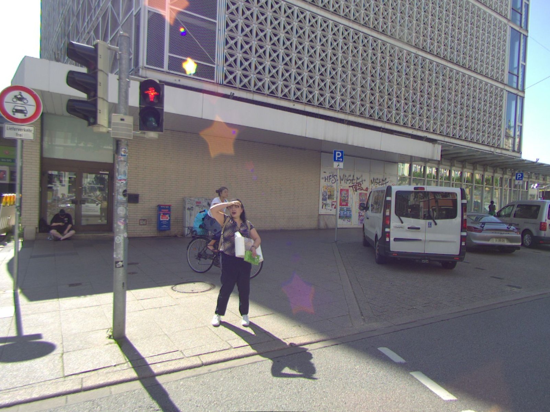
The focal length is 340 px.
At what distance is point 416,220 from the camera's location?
7723 millimetres

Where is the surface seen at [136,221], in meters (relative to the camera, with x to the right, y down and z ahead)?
(-5.03, 0.55, 12.22)

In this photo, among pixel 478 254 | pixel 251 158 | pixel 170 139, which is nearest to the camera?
pixel 478 254

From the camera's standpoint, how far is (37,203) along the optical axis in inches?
434

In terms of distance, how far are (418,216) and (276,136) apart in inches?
344

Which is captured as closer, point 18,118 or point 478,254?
point 18,118

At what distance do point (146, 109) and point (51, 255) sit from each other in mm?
6185

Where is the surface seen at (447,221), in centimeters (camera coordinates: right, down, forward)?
(389, 33, 766)

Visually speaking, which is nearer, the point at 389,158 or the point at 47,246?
the point at 47,246

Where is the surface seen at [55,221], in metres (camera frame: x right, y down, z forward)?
(-7.07, 0.48, 10.83)

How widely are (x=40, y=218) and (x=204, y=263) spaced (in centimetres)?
721

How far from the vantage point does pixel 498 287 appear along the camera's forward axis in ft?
21.8

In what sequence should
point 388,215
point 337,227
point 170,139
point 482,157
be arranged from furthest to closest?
1. point 482,157
2. point 337,227
3. point 170,139
4. point 388,215

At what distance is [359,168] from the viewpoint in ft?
58.8

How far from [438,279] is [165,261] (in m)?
5.90

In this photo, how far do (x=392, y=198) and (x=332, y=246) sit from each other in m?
3.27

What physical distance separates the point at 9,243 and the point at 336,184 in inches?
521

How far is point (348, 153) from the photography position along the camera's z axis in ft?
57.5

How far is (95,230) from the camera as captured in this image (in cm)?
1151

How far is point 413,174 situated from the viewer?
77.5 ft

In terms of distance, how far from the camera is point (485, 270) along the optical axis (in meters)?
8.09

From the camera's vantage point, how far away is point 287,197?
15591mm

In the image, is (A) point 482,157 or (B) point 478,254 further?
(A) point 482,157
